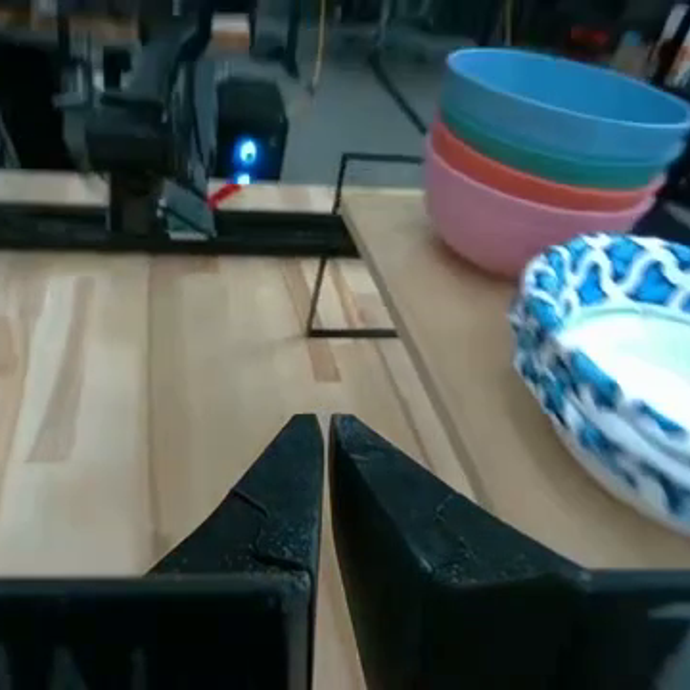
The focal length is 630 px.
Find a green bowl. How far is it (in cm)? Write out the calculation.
Pixel: (572, 171)
Edges: (453, 133), (648, 182)
Size in pixels = √((648 - 453)² + (182 - 133)²) = 201 px
Physical size ≈ 11.4 cm
Depth = focal length · physical size / size in pixels = 630 · 11.4 / 201 = 35.7 cm
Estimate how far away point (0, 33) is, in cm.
158.3
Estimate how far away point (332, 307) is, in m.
0.639
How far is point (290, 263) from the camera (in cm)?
69.5
